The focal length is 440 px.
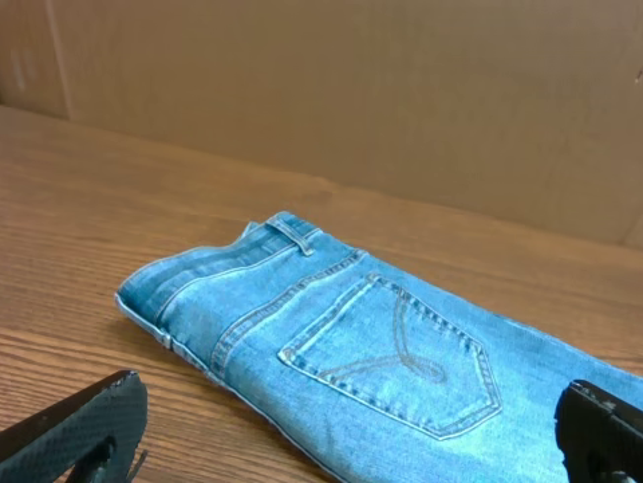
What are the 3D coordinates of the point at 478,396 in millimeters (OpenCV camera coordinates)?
(110, 109, 296)

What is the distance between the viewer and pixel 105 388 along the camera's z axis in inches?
3.33

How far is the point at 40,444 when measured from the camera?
0.068 meters

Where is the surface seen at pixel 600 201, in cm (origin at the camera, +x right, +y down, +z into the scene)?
(38.2, -5.4, 56.3)

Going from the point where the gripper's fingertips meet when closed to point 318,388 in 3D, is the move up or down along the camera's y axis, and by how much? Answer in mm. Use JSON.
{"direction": "down", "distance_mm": 56}

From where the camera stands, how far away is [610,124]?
510mm

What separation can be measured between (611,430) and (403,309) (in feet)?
0.927

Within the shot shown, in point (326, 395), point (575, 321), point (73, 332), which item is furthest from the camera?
point (575, 321)

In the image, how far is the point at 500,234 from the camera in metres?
0.551

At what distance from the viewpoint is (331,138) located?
581 mm

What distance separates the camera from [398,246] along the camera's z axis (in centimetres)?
48.3

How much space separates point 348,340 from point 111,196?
31.6cm

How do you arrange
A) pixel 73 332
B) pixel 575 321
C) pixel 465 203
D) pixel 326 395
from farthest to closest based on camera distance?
pixel 465 203
pixel 575 321
pixel 73 332
pixel 326 395

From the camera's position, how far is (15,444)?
65 millimetres

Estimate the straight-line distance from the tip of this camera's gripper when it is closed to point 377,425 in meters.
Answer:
0.180

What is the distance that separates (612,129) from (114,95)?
0.649m

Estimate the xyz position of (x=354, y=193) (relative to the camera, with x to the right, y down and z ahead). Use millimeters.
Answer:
(45, -63, 580)

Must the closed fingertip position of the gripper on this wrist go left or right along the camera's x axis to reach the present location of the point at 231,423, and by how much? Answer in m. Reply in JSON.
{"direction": "left", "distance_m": 0.061}

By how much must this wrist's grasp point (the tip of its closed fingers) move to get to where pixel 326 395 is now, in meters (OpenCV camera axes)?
(-0.004, 0.060, 0.170)

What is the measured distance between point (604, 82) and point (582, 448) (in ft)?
1.794

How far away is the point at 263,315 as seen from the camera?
30.5 centimetres

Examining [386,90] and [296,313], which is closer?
[296,313]

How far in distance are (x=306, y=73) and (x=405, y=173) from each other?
0.183 metres

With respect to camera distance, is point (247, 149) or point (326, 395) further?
point (247, 149)

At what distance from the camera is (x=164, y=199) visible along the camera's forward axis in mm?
489

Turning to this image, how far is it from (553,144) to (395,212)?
22.2 cm

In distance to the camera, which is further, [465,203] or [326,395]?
[465,203]
